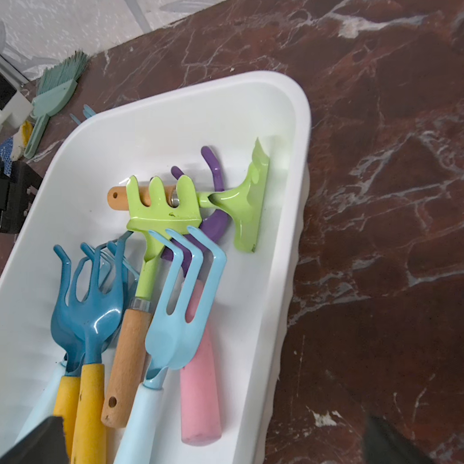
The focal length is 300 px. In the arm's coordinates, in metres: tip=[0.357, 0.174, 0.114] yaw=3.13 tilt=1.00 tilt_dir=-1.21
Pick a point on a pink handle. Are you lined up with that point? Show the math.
Pink handle: at (200, 403)
Going straight down, the gripper lands at: (253, 425)
Gap right in the picture ≈ -0.054 m
Gap up in the picture ≈ 0.008 m
Picture right, in the arm's axes = (cos(yaw), sin(yaw)) = (cos(3.13), sin(3.13)) = (-1.000, 0.012)
Picture up, in the arm's axes = (-sin(yaw), cos(yaw)) = (-0.012, -1.000)
Move = gap right * picture right + gap up * picture up = -0.054 * (-1.000, 0.012) + 0.008 * (-0.012, -1.000) = (0.054, -0.009) m
Target = tip + move = (0.357, 0.174) + (0.054, -0.009) = (0.411, 0.165) m
Distance to move = sqrt(0.054^2 + (-0.009)^2) = 0.055 m
Lined up (within 0.02 m)? 0.055 >= 0.02, so no
